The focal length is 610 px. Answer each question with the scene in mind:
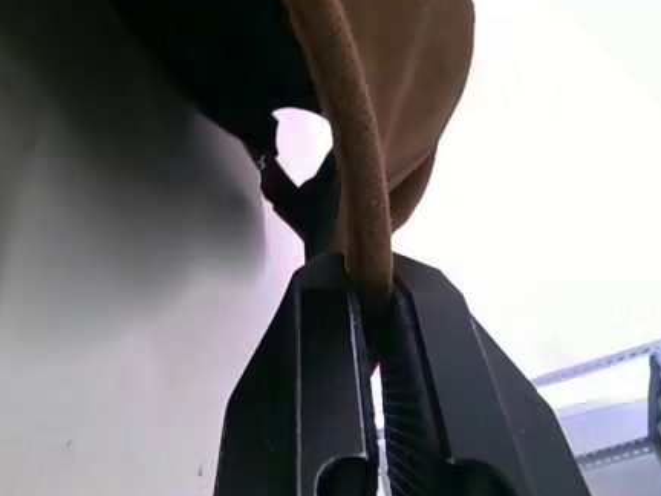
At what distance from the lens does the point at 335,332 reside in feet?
0.241

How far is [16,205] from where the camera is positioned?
0.455 ft

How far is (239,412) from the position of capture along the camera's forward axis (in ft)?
0.218

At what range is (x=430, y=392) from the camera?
66 mm

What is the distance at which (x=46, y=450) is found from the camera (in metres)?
0.121

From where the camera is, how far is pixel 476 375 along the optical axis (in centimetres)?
6.8

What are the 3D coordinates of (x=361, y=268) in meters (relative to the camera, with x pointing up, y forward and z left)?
(-0.003, 0.082, -0.004)

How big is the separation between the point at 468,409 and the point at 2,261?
0.109m

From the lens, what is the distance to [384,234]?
0.265 feet

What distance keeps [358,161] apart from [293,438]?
3.4 cm

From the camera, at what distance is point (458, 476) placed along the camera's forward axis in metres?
0.061

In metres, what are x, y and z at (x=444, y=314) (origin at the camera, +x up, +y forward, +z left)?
(-0.008, 0.075, -0.013)

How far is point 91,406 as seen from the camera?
14.1 cm

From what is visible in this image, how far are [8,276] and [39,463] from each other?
4.1 cm

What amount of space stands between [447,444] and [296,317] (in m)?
0.024

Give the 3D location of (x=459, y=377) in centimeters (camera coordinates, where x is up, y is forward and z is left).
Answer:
(-1.4, 6.7, -1.4)
